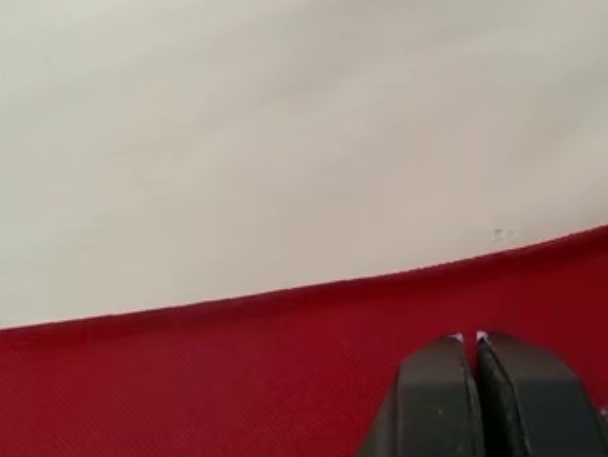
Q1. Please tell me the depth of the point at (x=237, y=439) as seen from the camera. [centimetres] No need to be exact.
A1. 11 cm

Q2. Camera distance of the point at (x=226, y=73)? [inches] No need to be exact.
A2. 9 in

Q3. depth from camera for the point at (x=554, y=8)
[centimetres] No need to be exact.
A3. 21 cm

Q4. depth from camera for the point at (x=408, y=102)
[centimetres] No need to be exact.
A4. 19 cm

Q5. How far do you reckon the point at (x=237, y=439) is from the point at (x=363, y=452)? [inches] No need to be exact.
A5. 2 in

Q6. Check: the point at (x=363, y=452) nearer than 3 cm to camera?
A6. no

